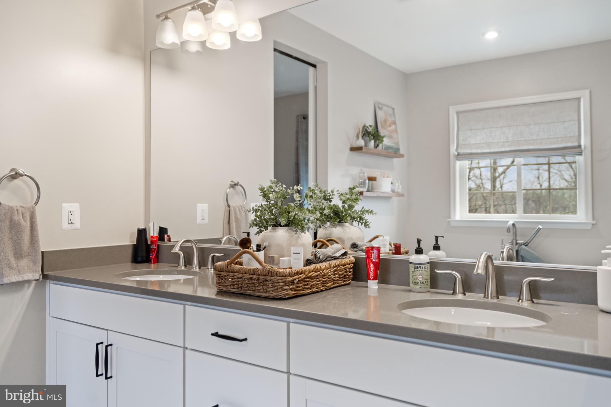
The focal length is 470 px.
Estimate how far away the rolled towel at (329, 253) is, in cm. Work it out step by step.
Edges: (305, 261), (347, 251)
Real span ≈ 15.9 cm
Apparent span = sqrt((347 - 305)^2 + (261 - 251)^2) = 43 px
Distance from the camera = focal length * real span / apparent span = 470 * 15.9 / 43 = 173.8 cm
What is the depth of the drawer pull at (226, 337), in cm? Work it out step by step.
Edges: (210, 333), (246, 341)
Real span ≈ 11.8 cm
Apparent span = sqrt((246 - 210)^2 + (341 - 333)^2) = 37 px
Distance from the camera = focal length * real span / apparent span = 470 * 11.8 / 37 = 149.9 cm
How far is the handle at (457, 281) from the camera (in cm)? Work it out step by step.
Edges: (435, 269), (466, 294)
Real span ≈ 13.6 cm
Apparent span = sqrt((466 - 435)^2 + (294 - 269)^2) = 40 px
Distance from the camera = focal length * real span / apparent span = 470 * 13.6 / 40 = 159.8 cm
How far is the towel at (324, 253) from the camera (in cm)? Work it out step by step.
Edges: (305, 261), (347, 251)
Real span ≈ 15.9 cm
Apparent span = sqrt((347 - 305)^2 + (261 - 251)^2) = 43 px
Distance from the camera = focal length * real span / apparent span = 470 * 15.9 / 43 = 173.8 cm
